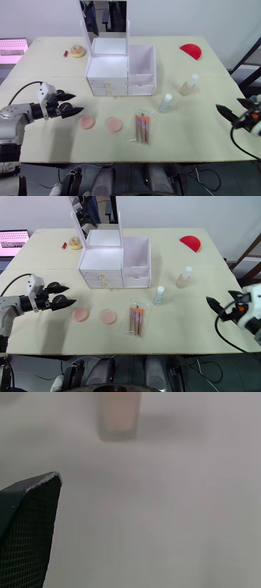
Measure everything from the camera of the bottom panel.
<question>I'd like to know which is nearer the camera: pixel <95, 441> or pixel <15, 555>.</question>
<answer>pixel <15, 555></answer>
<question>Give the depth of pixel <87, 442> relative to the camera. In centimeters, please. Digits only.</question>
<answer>26.1</answer>
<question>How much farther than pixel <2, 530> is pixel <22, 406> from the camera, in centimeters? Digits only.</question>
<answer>21.3</answer>
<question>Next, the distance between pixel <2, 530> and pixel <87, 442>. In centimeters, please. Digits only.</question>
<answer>20.4</answer>
